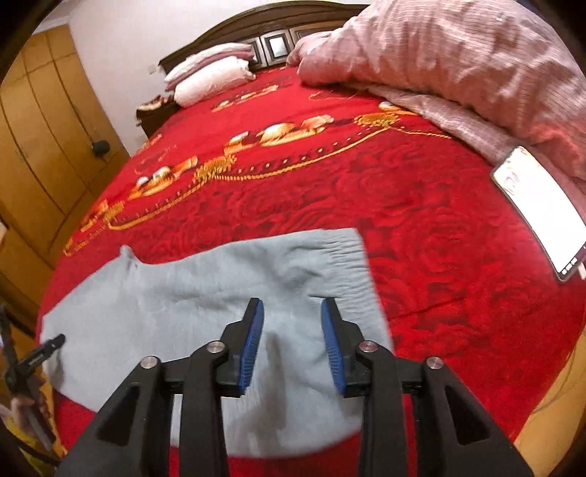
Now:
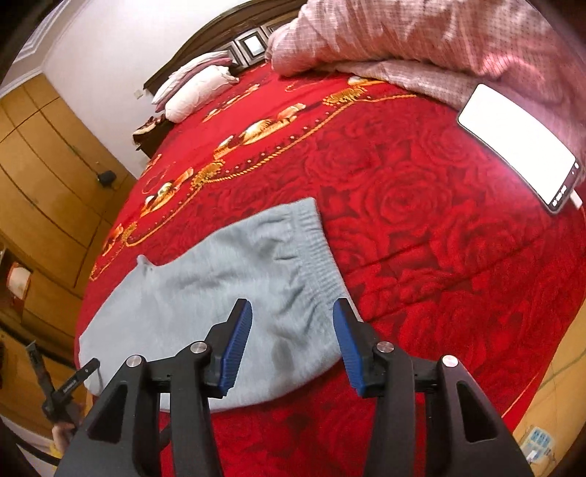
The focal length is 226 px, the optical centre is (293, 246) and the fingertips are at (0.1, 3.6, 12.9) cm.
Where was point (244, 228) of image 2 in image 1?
[271, 249]
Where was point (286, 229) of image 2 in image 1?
[326, 261]
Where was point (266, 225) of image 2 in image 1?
[299, 252]
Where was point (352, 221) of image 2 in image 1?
[392, 263]
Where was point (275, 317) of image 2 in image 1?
[305, 365]
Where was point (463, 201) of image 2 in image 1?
[494, 260]
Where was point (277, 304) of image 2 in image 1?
[308, 350]
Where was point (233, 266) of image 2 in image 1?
[248, 291]
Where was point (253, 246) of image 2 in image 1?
[282, 274]
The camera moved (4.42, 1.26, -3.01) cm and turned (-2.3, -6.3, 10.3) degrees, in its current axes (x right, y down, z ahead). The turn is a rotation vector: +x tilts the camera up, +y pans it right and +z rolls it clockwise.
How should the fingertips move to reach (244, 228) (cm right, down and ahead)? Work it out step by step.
Match in image 1: (271, 249)
Lens distortion: small
Corrected for the turn = (271, 249) rotated by (2.3, 6.3, -10.3) degrees = (296, 242)
Shift in x = 296 − 244 = 52 px
Pixels from centre = 296 − 293 = 3 px
Depth = (focal length × move right − pixels from centre × move ahead) / shift = (226 × 4.42 − 3 × (-3.01)) / 52 = (998.92 − (-9.03)) / 52 = 1007.95 / 52 = 19.4 cm
Right of the camera = (x − centre x) × depth / focal length = (244 − 293) × 19.4 / 226 = -4.2 cm
Down from the camera = (y − centre y) × depth / focal length = (228 − 246) × 19.4 / 226 = -1.5 cm
From the fingertips = (right, down, depth) − fingertips = (-4.2, -1.5, 19.4) − (0.1, 3.6, 12.9) = (-4.3, -5.1, 6.5) cm
Between the fingers? no
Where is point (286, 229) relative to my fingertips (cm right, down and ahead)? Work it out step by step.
Match in image 1: (326, 261)
Lens distortion: small
Corrected for the turn = (326, 261) rotated by (2.3, 6.3, -10.3) degrees = (353, 244)
Shift in x = 353 − 286 = 67 px
Pixels from centre = 353 − 293 = 60 px
Depth = (focal length × move right − pixels from centre × move ahead) / shift = (226 × 4.42 − 60 × (-3.01)) / 67 = (998.92 − (-180.6)) / 67 = 1179.52 / 67 = 17.6 cm
Right of the camera = (x − centre x) × depth / focal length = (286 − 293) × 17.6 / 226 = -0.5 cm
Down from the camera = (y − centre y) × depth / focal length = (229 − 246) × 17.6 / 226 = -1.3 cm
From the fingertips = (right, down, depth) − fingertips = (-0.5, -1.3, 17.6) − (0.1, 3.6, 12.9) = (-0.6, -4.9, 4.7) cm
Between the fingers? no
